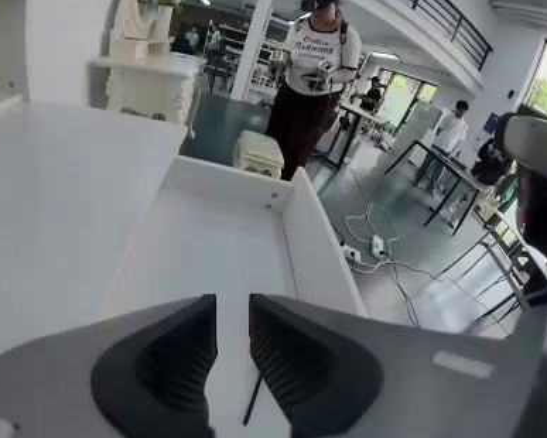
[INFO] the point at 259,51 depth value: 10 feet
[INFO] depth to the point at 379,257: 6 feet
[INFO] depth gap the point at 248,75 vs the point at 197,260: 9 feet
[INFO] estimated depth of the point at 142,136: 1 foot
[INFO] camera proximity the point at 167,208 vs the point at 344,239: the point at 167,208
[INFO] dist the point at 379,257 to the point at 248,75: 11 feet
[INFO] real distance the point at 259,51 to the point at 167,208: 12 feet
